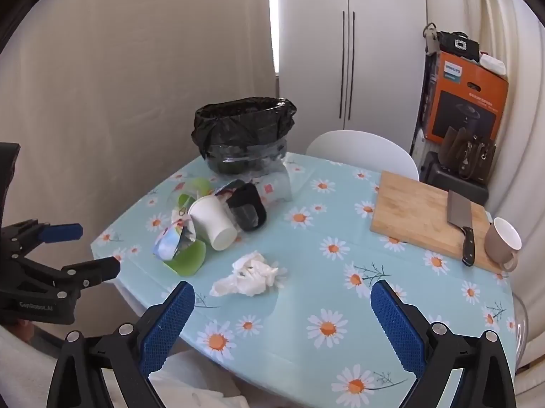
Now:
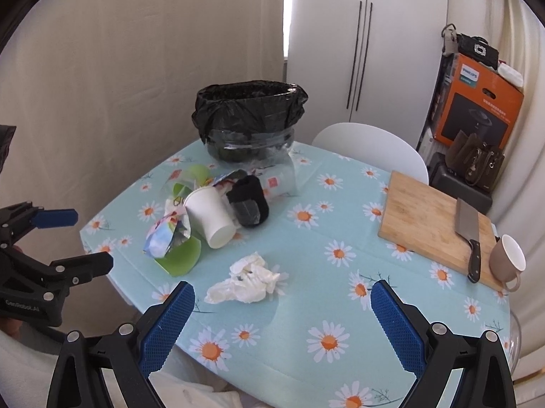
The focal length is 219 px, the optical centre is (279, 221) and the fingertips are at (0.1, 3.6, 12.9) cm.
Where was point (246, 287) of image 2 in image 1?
[248, 280]
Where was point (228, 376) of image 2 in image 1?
[233, 365]
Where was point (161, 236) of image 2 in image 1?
[169, 240]
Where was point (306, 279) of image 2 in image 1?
[304, 272]
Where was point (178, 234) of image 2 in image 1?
[184, 238]
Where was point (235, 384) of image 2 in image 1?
[239, 374]
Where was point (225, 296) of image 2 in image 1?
[229, 289]
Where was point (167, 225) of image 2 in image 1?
[174, 229]
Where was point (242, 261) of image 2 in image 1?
[243, 258]
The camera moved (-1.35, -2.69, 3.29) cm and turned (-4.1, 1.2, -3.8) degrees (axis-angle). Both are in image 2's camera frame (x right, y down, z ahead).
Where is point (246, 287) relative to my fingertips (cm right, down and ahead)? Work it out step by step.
Match in image 1: (248, 280)
Lens distortion: small
With the camera's turn undone = (248, 280) rotated by (4.1, -1.2, 3.8) degrees = (241, 261)
Disparity in y = 261 - 287 = -26 px
Pixels from centre = 261 - 221 = 40 px
Depth = (focal length · move down - pixels from centre · move ahead) / disparity = (219 · (-2.69) - 40 · 3.29) / (-26) = (-589.11 - 131.6) / (-26) = -720.71 / (-26) = 27.7 cm
Right of the camera ≈ -4.3 cm
Down from the camera ≈ 8.6 cm
Offset = (right, down, depth) - fingertips = (-4.3, 8.6, 27.7) - (0.1, 3.6, 12.9) = (-4.4, 5.0, 14.8) cm
If I closed now, would that point be between the fingertips? no
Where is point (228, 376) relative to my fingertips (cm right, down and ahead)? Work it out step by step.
Match in image 1: (233, 365)
Lens distortion: too large to triangulate
Depth by eye ≈ 22.0 cm
Right of the camera ≈ -6.4 cm
Down from the camera ≈ 19.6 cm
Offset = (right, down, depth) - fingertips = (-6.4, 19.6, 22.0) - (0.1, 3.6, 12.9) = (-6.5, 16.0, 9.1) cm
If I closed now, would that point be between the fingertips? no
